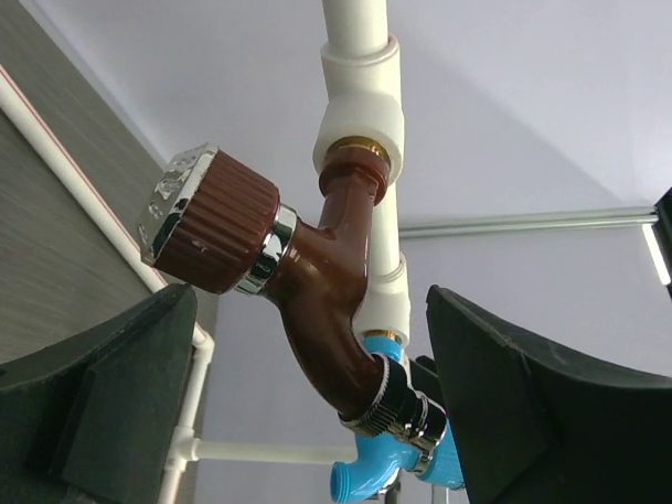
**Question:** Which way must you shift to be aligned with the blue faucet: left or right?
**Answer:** right

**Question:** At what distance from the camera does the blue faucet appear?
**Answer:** 9.2 inches

